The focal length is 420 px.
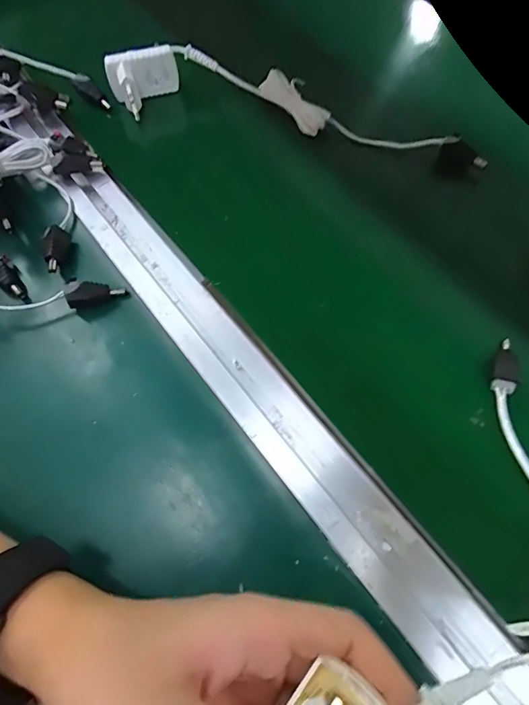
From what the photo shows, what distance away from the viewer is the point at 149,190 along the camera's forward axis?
1.509 feet

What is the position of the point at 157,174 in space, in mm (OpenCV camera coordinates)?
(-114, -190, 450)

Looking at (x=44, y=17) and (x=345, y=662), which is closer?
(x=345, y=662)

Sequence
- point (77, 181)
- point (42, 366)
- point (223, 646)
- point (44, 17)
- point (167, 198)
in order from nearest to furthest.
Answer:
point (223, 646), point (42, 366), point (77, 181), point (167, 198), point (44, 17)

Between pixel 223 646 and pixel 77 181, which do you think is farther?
pixel 77 181

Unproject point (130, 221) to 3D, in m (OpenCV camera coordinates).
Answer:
(-0.106, -0.104, 0.336)

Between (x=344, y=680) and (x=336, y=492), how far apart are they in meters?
0.101

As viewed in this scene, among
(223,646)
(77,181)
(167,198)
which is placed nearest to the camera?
(223,646)

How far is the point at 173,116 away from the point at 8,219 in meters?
0.190

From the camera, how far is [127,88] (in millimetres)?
355

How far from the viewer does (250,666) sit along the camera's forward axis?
161 millimetres

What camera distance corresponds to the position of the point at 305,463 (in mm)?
263

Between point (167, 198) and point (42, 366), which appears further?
point (167, 198)

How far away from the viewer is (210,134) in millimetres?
439

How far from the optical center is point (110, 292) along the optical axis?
0.295 meters

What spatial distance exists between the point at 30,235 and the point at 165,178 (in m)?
0.169

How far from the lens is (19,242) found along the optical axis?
0.333 metres

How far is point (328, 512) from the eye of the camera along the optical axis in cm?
24.7

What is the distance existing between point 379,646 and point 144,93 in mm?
442

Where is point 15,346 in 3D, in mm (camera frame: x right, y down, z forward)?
(-175, -4, 297)

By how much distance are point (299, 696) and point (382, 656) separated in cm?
3.6

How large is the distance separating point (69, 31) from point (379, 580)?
0.921 metres

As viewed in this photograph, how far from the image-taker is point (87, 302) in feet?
0.958
